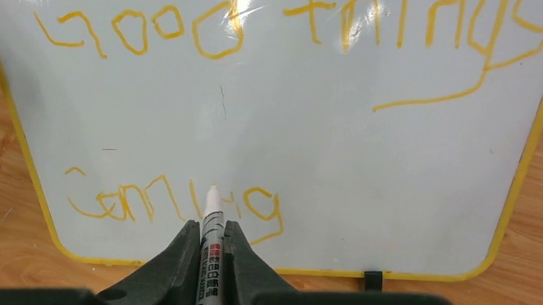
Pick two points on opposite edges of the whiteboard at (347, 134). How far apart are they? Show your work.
Real size ≈ 34.5 cm
Opposite edges: (18, 134), (538, 134)
Apparent size = 538 - 18 = 520 px
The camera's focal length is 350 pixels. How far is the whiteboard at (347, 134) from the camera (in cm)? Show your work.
Distance = focal length * real size / apparent size = 350 * 34.5 / 520 = 23.2 cm
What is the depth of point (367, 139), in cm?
22.5
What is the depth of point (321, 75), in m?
0.211
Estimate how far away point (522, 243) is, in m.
0.297
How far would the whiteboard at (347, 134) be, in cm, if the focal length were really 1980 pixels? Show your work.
Distance = focal length * real size / apparent size = 1980 * 34.5 / 520 = 131.4 cm
